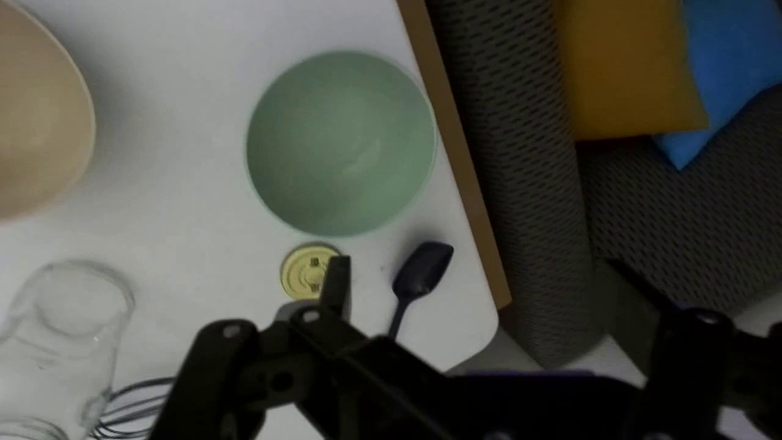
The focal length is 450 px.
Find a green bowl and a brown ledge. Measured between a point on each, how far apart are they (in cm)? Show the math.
Green bowl: at (343, 147), depth ≈ 39.9 cm
Brown ledge: at (472, 201), depth ≈ 53.4 cm
Offset in the image plane ≈ 14.6 cm
Depth offset = 53.4 - 39.9 = 13.5 cm
Total distance = √(offset in the image plane² + depth offset²) = √(14.6² + 13.5²) = 19.9 cm
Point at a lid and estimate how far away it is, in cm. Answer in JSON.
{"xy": [300, 274], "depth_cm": 44.5}
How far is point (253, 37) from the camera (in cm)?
35.0
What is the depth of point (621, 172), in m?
0.695
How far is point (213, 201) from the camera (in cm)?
39.1
